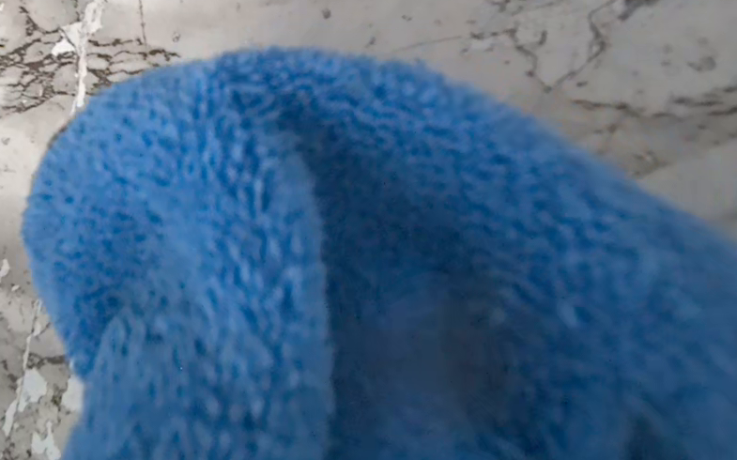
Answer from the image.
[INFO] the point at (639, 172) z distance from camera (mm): 145
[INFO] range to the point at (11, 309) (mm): 167
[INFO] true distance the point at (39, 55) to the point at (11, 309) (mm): 69
